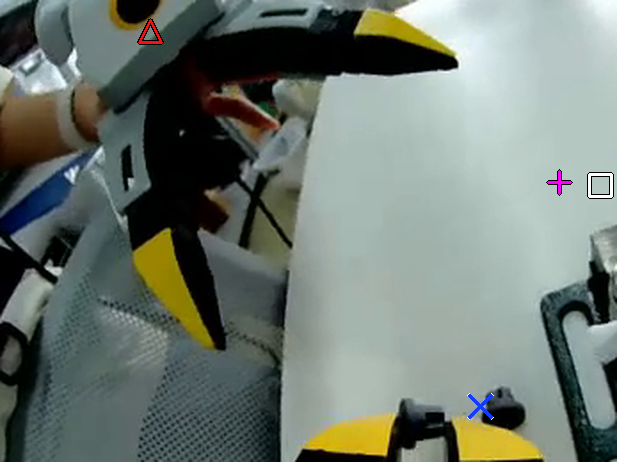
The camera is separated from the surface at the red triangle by 15.1 cm.
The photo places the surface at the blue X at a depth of 14.5 cm.
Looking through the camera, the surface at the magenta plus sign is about 18.6 cm away.
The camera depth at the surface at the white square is 16.5 cm.
